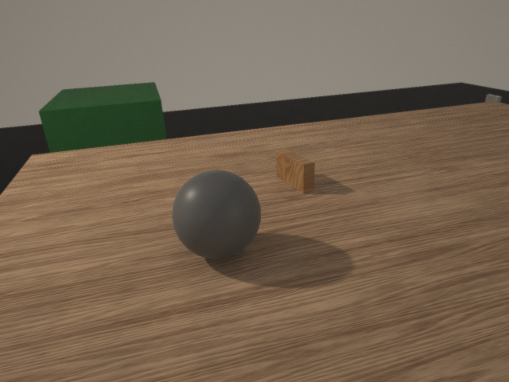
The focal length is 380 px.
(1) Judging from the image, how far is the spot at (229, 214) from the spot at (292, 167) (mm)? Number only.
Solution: 160
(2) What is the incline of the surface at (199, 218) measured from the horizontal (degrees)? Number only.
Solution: 66
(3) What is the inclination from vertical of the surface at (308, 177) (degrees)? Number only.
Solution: 0
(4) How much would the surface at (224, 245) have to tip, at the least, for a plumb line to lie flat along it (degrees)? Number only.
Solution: 15
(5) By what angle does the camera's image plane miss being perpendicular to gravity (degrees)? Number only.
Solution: 66
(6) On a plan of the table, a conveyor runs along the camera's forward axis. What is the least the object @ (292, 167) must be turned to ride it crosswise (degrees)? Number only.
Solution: 63
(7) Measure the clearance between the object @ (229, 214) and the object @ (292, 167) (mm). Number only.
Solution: 95
